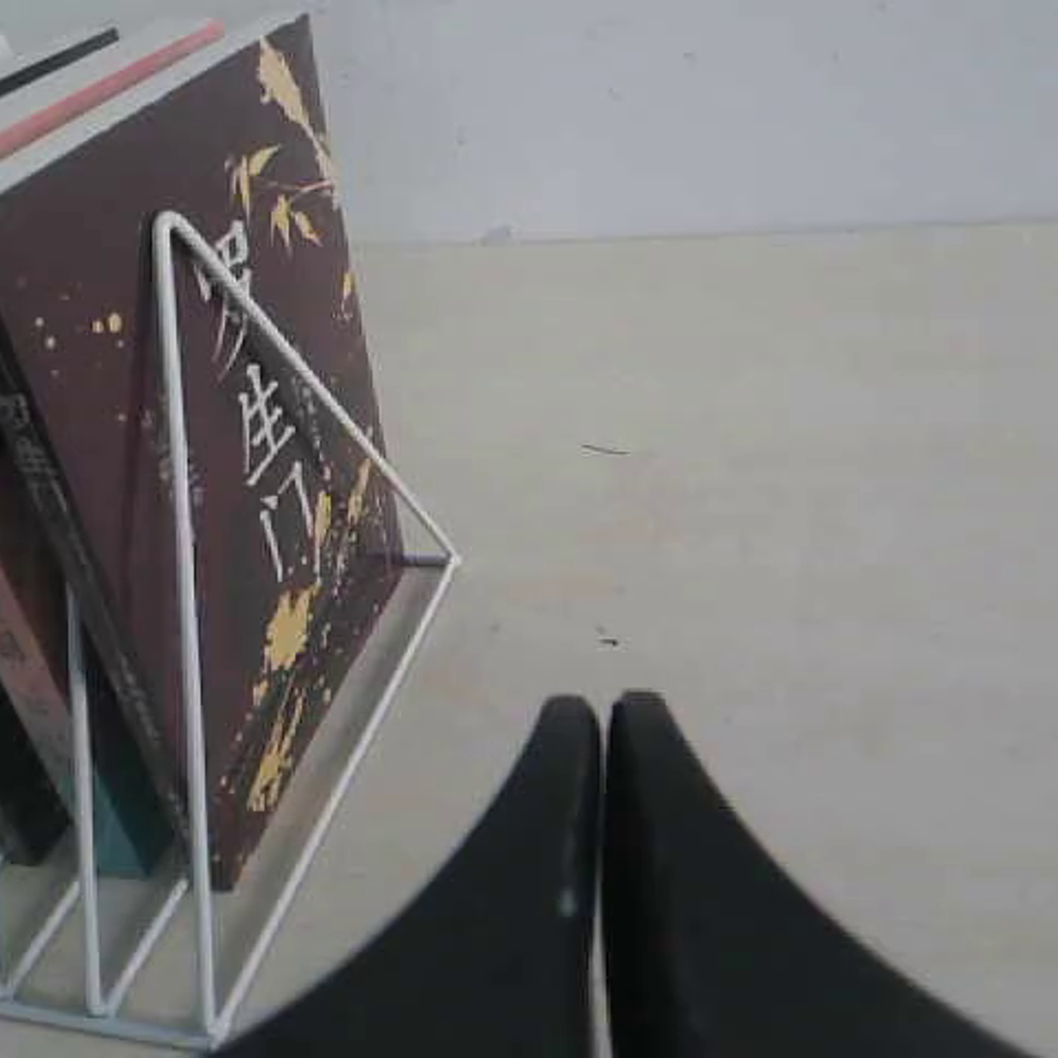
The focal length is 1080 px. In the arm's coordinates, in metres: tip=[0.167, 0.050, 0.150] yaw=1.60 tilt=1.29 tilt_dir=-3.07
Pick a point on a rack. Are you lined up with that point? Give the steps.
Rack: at (184, 554)
Going straight down, the gripper lands: below the picture
Error right in the picture ≈ -0.109 m
Error up in the picture ≈ 0.121 m
Picture right, in the arm's axes = (cos(yaw), sin(yaw)) = (cos(1.60), sin(1.60)) = (-0.029, 1.000)
Picture up, in the arm's axes = (-sin(yaw), cos(yaw)) = (-1.000, -0.029)
Move = error right × picture right + error up × picture up = -0.109 × (-0.029, 1.000) + 0.121 × (-1.000, -0.029) = (-0.118, -0.113) m
Target = tip + move = (0.167, 0.050) + (-0.118, -0.113) = (0.049, -0.063) m
Distance to move = √((-0.118)² + (-0.113)²) = 0.163 m
Lined up (within 0.02 m)? 0.163 ≥ 0.02, so no
